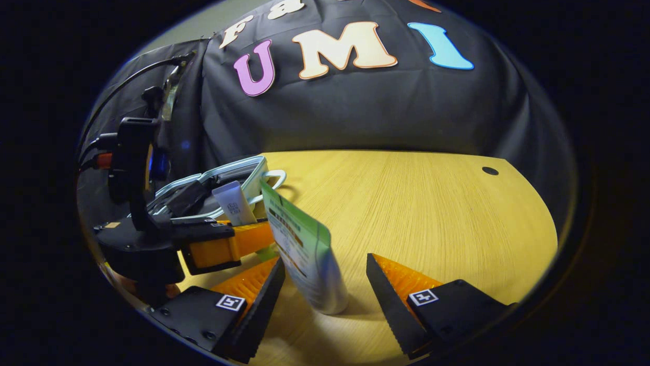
Where along the depth axis is point 359,199, counting from the camera? Roughly is fine.
I'd estimate 0.31 meters.

Find the distance between point 306,129 and the camera. Roughly is fine.
Approximately 0.66 meters.

Judge whether point 398,172 lies more than 0.5 meters away from the camera.
No

How far does point 461,157 lie from the point of view of this shot? Roughly is fine.
0.40 meters from the camera.

